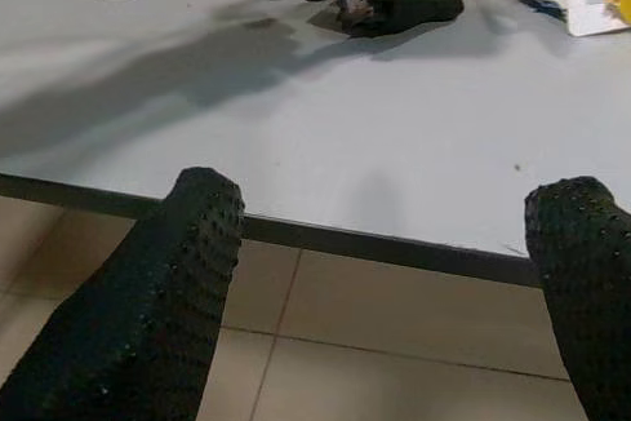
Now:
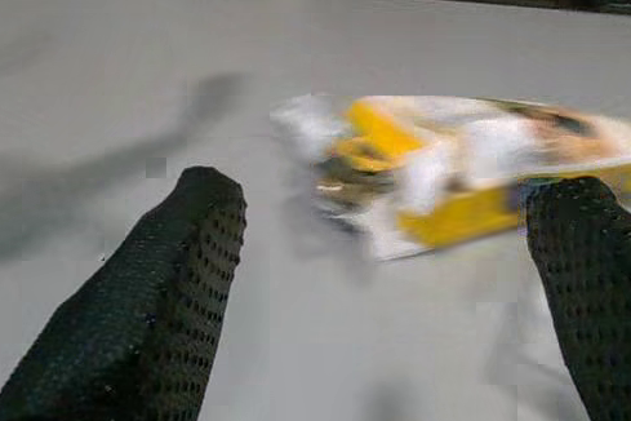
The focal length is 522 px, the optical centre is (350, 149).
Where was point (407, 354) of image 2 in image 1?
[611, 107]
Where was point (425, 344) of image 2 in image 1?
[630, 101]
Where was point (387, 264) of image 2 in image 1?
[588, 39]
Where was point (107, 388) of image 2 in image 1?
on the gripper
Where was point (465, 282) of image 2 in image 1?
out of view
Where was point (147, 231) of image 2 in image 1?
on the gripper
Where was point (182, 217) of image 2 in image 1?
on the gripper
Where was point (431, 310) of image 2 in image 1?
out of view
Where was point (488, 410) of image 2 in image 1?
out of view
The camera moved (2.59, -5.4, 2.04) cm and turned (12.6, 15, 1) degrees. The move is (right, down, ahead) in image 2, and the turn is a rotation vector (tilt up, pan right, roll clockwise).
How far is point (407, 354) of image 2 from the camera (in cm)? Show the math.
Match in image 1: (611, 107)
Lens distortion: small
Without the rotation = (611, 107) rotated by (-12.6, -15, -1) degrees = (458, 219)
Parallax in y = 219 - 354 = -135 px
Pixels from centre = 219 - 149 = 70 px
Depth = (focal length * move down - pixels from centre * move ahead) / parallax = (522 * (-5.4) - 70 * 2.04) / (-135) = (-2818.8 - 142.8) / (-135) = -2961.6 / (-135) = 21.9 cm
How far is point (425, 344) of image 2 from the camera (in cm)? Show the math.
Match in image 1: (630, 101)
Lens distortion: small
Without the rotation = (630, 101) rotated by (-12.6, -15, -1) degrees = (473, 213)
Parallax in y = 213 - 344 = -131 px
Pixels from centre = 213 - 149 = 64 px
Depth = (focal length * move down - pixels from centre * move ahead) / parallax = (522 * (-5.4) - 64 * 2.04) / (-131) = (-2818.8 - 130.56) / (-131) = -2949.36 / (-131) = 22.5 cm
